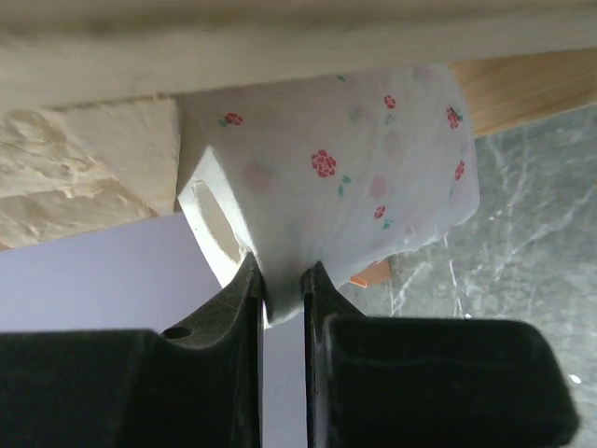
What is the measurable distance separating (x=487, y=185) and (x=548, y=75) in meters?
0.149

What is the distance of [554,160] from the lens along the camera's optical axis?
26.8cm

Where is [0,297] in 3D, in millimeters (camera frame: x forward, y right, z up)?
(701, -589, -147)

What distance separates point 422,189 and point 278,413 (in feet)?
2.864

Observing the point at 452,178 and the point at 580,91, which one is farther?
the point at 580,91

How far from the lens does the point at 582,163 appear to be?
25.1 centimetres

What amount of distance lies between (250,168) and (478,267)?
0.318 meters

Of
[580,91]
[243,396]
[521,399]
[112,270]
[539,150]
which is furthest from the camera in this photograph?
[112,270]

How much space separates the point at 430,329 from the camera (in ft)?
0.124

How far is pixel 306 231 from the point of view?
12.3 cm

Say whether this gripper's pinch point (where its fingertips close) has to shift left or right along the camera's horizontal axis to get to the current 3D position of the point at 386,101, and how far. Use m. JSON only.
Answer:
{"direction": "right", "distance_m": 0.032}

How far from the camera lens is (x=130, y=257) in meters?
0.774

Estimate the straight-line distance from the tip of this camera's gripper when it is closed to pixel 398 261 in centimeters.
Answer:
37.2

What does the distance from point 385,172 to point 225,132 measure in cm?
5.7

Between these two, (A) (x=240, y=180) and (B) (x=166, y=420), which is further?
(A) (x=240, y=180)

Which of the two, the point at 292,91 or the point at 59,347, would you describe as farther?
the point at 292,91

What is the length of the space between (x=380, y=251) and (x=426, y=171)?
36 mm

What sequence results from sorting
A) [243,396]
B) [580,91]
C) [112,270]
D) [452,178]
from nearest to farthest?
[243,396], [452,178], [580,91], [112,270]

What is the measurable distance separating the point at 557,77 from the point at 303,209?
16.5 cm

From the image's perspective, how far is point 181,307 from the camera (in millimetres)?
807

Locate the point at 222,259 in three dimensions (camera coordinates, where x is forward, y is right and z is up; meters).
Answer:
(0.178, -0.040, -0.019)

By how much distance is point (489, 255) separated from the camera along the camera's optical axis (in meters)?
0.347

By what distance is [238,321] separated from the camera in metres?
0.082

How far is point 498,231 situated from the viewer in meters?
0.330

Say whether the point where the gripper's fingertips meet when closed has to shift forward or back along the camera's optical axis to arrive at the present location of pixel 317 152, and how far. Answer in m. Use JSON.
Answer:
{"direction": "back", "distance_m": 0.027}

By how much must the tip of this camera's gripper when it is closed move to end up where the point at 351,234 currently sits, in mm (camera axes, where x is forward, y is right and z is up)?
(-17, 20, 12)

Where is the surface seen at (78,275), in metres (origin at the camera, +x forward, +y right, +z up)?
(0.741, -0.462, -0.111)
